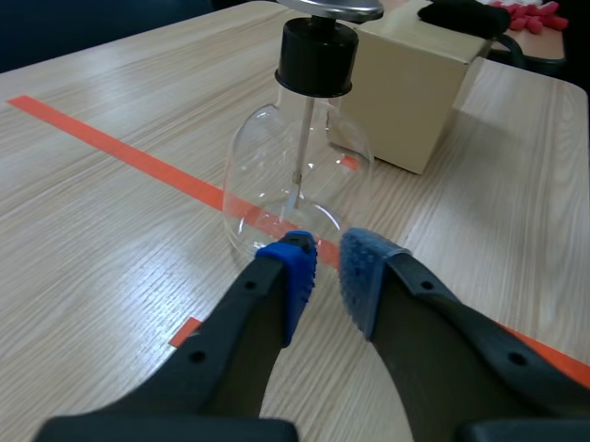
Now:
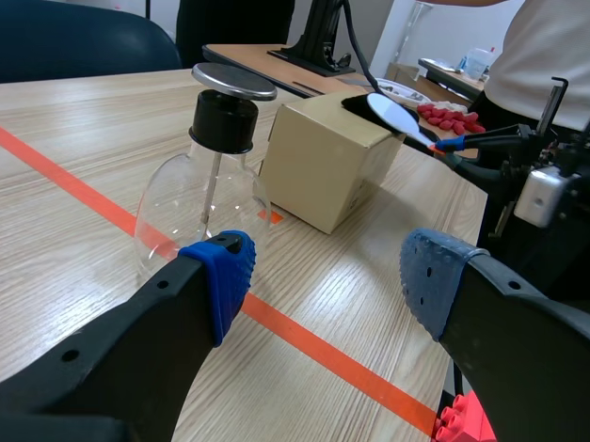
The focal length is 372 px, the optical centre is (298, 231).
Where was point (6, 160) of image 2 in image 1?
[69, 144]
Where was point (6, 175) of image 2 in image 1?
[73, 160]
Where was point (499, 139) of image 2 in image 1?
out of view
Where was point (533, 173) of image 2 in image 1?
out of view
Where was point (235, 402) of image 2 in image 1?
[370, 379]
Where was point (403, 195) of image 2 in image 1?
[489, 116]
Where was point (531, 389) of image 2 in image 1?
on the gripper
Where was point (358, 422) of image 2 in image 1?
hidden
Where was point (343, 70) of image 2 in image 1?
out of view
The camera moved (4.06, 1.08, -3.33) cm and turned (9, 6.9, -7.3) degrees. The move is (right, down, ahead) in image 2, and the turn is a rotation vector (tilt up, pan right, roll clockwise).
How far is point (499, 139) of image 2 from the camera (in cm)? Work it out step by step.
Same point in image 1: out of view, so can't triangulate
Depth by eye ≈ 35.5 cm
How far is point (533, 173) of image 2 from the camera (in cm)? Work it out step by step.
Same point in image 1: out of view, so can't triangulate
Depth by eye ≈ 29.6 cm
